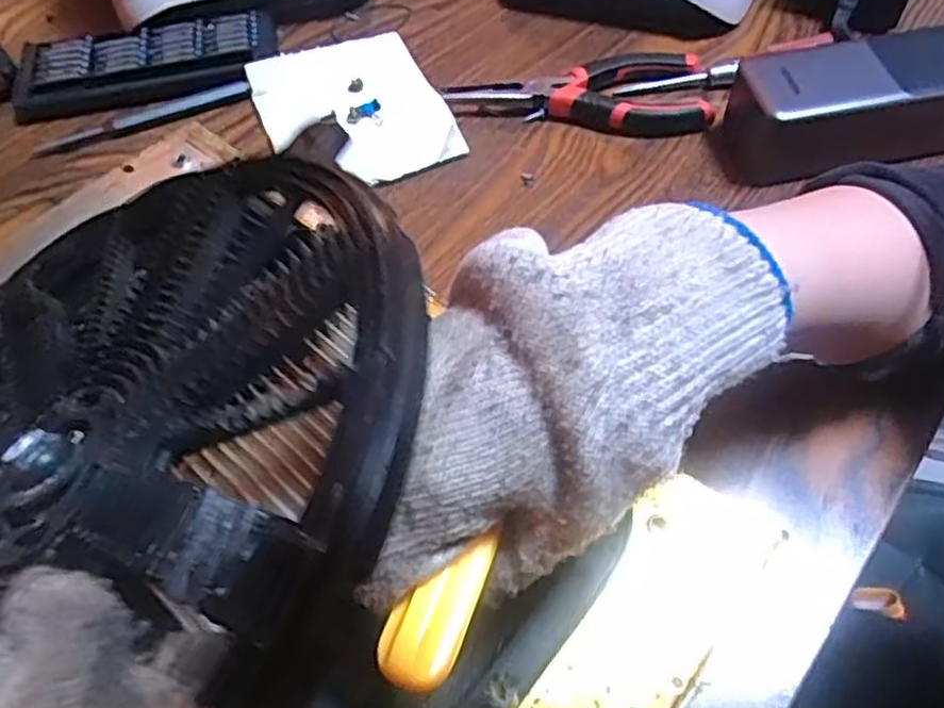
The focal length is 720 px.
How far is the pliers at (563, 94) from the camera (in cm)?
44.4
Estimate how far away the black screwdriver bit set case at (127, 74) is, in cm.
45.6
